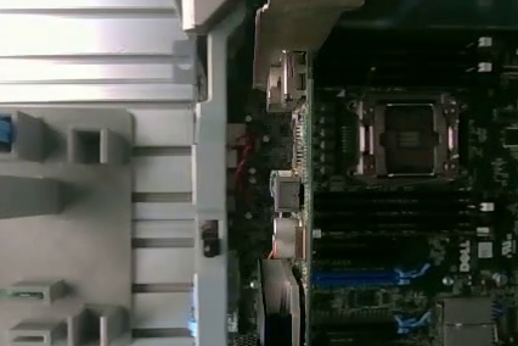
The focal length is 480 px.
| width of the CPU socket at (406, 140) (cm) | 8 |
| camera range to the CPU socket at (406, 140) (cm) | 40 |
